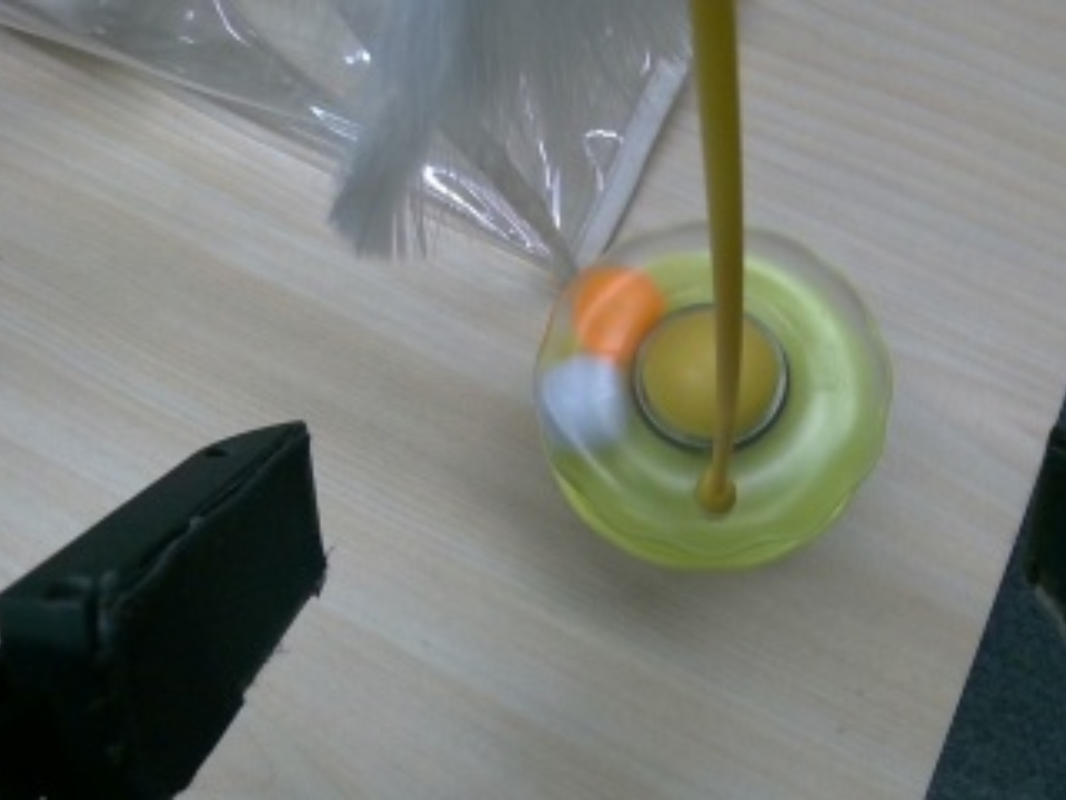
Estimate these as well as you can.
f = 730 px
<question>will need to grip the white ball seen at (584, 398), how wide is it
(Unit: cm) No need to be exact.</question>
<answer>2 centimeters.</answer>
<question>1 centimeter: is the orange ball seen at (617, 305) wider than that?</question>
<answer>Yes.</answer>
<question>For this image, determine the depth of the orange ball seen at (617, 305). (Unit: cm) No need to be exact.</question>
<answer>18 centimeters.</answer>
